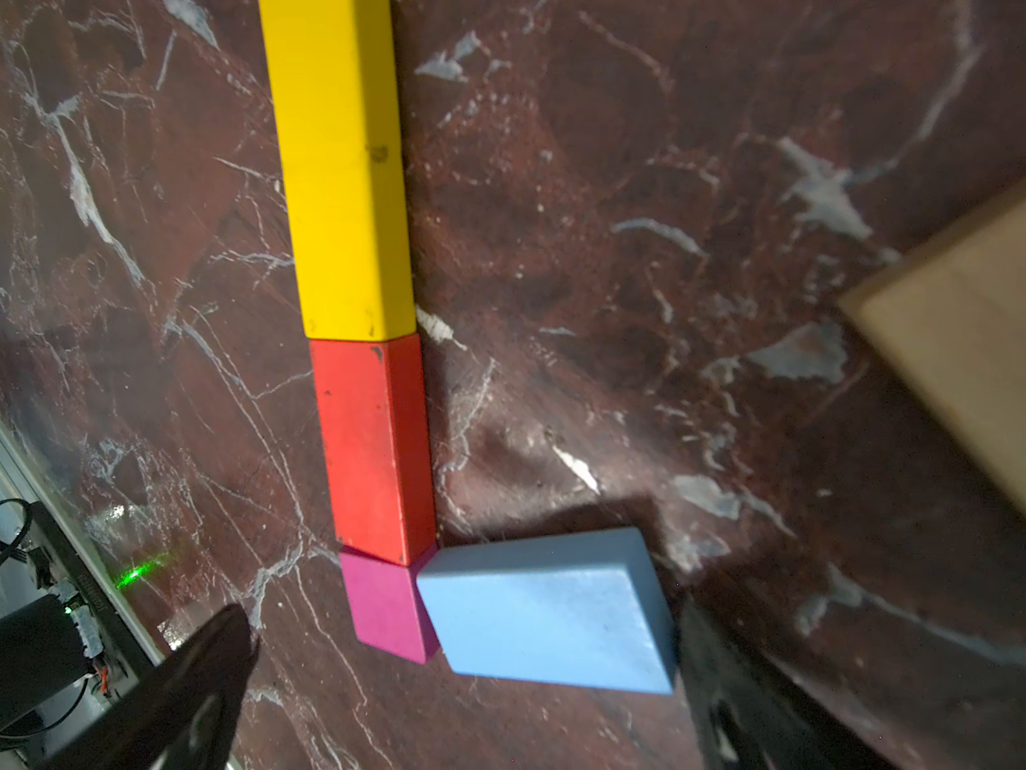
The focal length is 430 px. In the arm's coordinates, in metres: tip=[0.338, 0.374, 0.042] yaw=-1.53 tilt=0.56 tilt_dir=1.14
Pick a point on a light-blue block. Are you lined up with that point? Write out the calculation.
Light-blue block: pixel (547, 607)
Spot straight below the gripper: (492, 583)
Error right in the image ≈ 0.014 m
Error up in the image ≈ -0.001 m
Image right, in the arm's axes = (cos(yaw), sin(yaw)) = (cos(-1.53), sin(-1.53)) = (0.041, -0.999)
Image up, in the arm's axes = (-sin(yaw), cos(yaw)) = (0.999, 0.041)
Move = error right · image right + error up · image up = 0.014 · (0.041, -0.999) + (-0.001) · (0.999, 0.041) = (0.000, -0.014) m
Target = tip + move = (0.338, 0.374) + (0.000, -0.014) = (0.338, 0.360) m
Distance to move = √(0.000² + (-0.014)²) = 0.014 m
Lined up (within 0.02 m)? 0.014 < 0.02, so yes
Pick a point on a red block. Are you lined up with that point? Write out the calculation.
Red block: pixel (375, 441)
Spot straight below the gripper: (492, 583)
Error right in the image ≈ -0.036 m
Error up in the image ≈ 0.028 m
Image right, in the arm's axes = (cos(yaw), sin(yaw)) = (cos(-1.53), sin(-1.53)) = (0.041, -0.999)
Image up, in the arm's axes = (-sin(yaw), cos(yaw)) = (0.999, 0.041)
Move = error right · image right + error up · image up = -0.036 · (0.041, -0.999) + 0.028 · (0.999, 0.041) = (0.026, 0.037) m
Target = tip + move = (0.338, 0.374) + (0.026, 0.037) = (0.364, 0.411) m
Distance to move = √(0.026² + 0.037²) = 0.045 m
Lined up (within 0.02 m)? 0.045 ≥ 0.02, so no
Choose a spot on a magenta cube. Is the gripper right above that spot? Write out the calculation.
Magenta cube: pixel (384, 609)
Spot straight below the gripper: (492, 583)
Error right in the image ≈ -0.037 m
Error up in the image ≈ -0.024 m
Image right, in the arm's axes = (cos(yaw), sin(yaw)) = (cos(-1.53), sin(-1.53)) = (0.041, -0.999)
Image up, in the arm's axes = (-sin(yaw), cos(yaw)) = (0.999, 0.041)
Move = error right · image right + error up · image up = -0.037 · (0.041, -0.999) + (-0.024) · (0.999, 0.041) = (-0.025, 0.036) m
Target = tip + move = (0.338, 0.374) + (-0.025, 0.036) = (0.313, 0.410) m
Distance to move = √((-0.025)² + 0.036²) = 0.044 m
Lined up (within 0.02 m)? 0.044 ≥ 0.02, so no
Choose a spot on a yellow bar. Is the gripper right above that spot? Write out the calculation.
Yellow bar: pixel (344, 173)
Spot straight below the gripper: (492, 583)
Error right in the image ≈ -0.038 m
Error up in the image ≈ 0.092 m
Image right, in the arm's axes = (cos(yaw), sin(yaw)) = (cos(-1.53), sin(-1.53)) = (0.041, -0.999)
Image up, in the arm's axes = (-sin(yaw), cos(yaw)) = (0.999, 0.041)
Move = error right · image right + error up · image up = -0.038 · (0.041, -0.999) + 0.092 · (0.999, 0.041) = (0.090, 0.042) m
Target = tip + move = (0.338, 0.374) + (0.090, 0.042) = (0.428, 0.416) m
Distance to move = √(0.090² + 0.042²) = 0.099 m
Lined up (within 0.02 m)? 0.099 ≥ 0.02, so no
